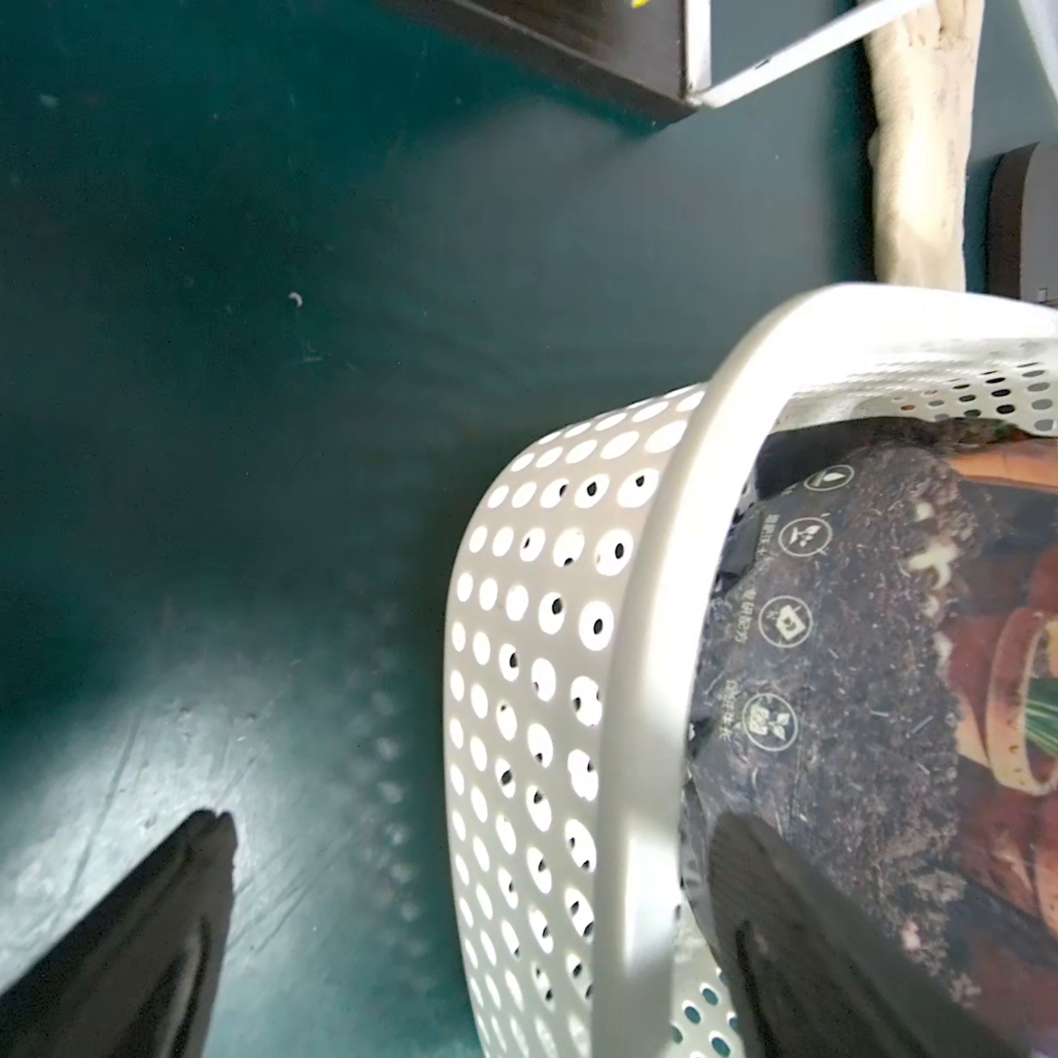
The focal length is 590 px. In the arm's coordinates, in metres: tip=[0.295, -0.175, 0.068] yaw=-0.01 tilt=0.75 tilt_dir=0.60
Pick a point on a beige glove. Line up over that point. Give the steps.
Beige glove: pixel (920, 53)
Spot straight below the gripper: (475, 849)
Gap right in the image ~ 0.289 m
Gap up in the image ~ 0.239 m
Image right, in the arm's axes = (cos(yaw), sin(yaw)) = (cos(-0.01), sin(-0.01)) = (1.000, -0.010)
Image up, in the arm's axes = (-sin(yaw), cos(yaw)) = (0.010, 1.000)
Move = gap right * image right + gap up * image up = 0.289 * (1.000, -0.010) + 0.239 * (0.010, 1.000) = (0.291, 0.236) m
New position = tip + move = (0.295, -0.175) + (0.291, 0.236) = (0.586, 0.061) m
Length of the move = sqrt(0.291**2 + 0.236**2) = 0.375 m
Lined up before the move (within 0.02 m)? 0.375 >= 0.02, so no
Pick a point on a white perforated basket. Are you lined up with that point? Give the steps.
White perforated basket: pixel (585, 563)
Spot straight below the gripper: (475, 849)
Gap right in the image ~ 0.028 m
Gap up in the image ~ 0.040 m
Image right, in the arm's axes = (cos(yaw), sin(yaw)) = (cos(-0.01), sin(-0.01)) = (1.000, -0.010)
Image up, in the arm's axes = (-sin(yaw), cos(yaw)) = (0.010, 1.000)
Move = gap right * image right + gap up * image up = 0.028 * (1.000, -0.010) + 0.040 * (0.010, 1.000) = (0.028, 0.040) m
New position = tip + move = (0.295, -0.175) + (0.028, 0.040) = (0.323, -0.135) m
Length of the move = sqrt(0.028**2 + 0.040**2) = 0.049 m
Lined up (within 0.02 m)? 0.049 >= 0.02, so no
